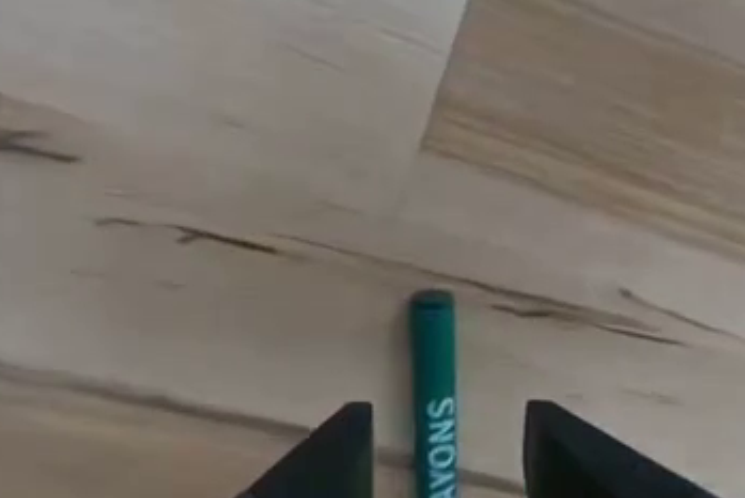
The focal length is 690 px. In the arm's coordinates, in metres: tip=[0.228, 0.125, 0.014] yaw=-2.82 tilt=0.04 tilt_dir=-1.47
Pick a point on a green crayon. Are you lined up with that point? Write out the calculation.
Green crayon: pixel (434, 469)
Where the gripper would land: (447, 373)
Error right in the image ≈ -0.001 m
Error up in the image ≈ -0.020 m
Image right, in the arm's axes = (cos(yaw), sin(yaw)) = (cos(-2.82), sin(-2.82)) = (-0.949, -0.316)
Image up, in the arm's axes = (-sin(yaw), cos(yaw)) = (0.316, -0.949)
Move = error right · image right + error up · image up = -0.001 · (-0.949, -0.316) + (-0.020) · (0.316, -0.949) = (-0.005, 0.019) m
New position = tip + move = (0.228, 0.125) + (-0.005, 0.019) = (0.223, 0.144) m
Length of the move = √((-0.005)² + 0.019²) = 0.01965 m
Lined up (within 0.02 m)? 0.01965 < 0.02, so yes
